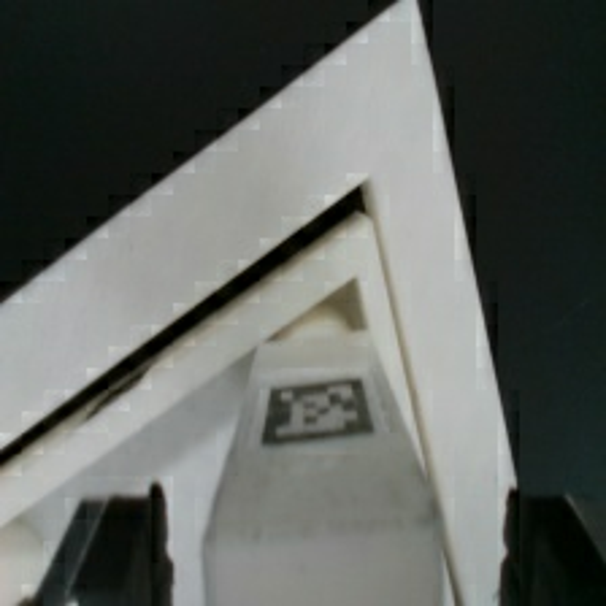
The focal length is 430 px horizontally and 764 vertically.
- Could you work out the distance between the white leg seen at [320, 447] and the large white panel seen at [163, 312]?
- ~0.056 meters
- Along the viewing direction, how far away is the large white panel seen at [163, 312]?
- ~0.111 meters
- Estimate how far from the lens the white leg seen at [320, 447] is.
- ~0.073 meters
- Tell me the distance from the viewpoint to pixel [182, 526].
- ~0.144 meters
